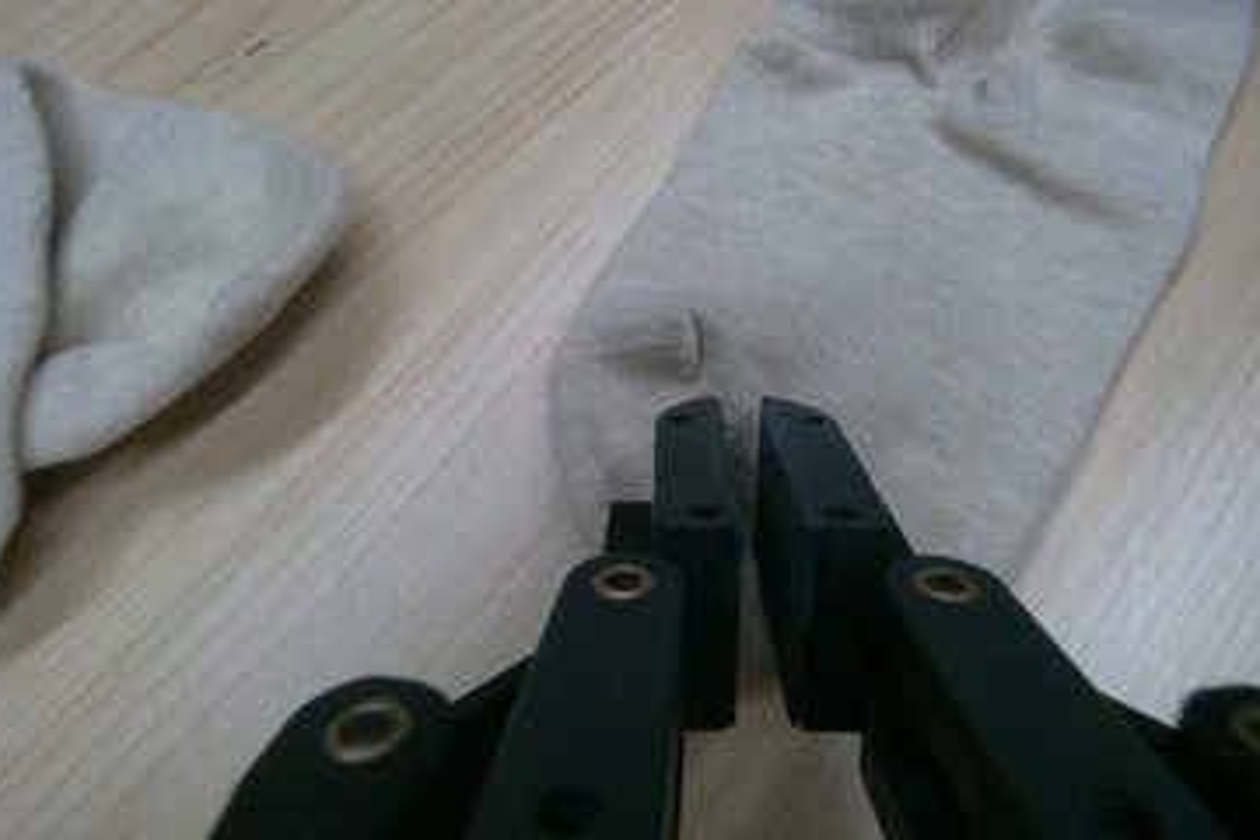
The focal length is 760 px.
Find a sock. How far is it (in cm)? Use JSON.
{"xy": [894, 260], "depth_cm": 12.9}
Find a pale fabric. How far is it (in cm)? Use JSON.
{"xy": [131, 218], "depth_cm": 13.0}
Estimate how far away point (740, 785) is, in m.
0.10
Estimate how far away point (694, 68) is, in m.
0.15
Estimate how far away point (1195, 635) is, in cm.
10.6
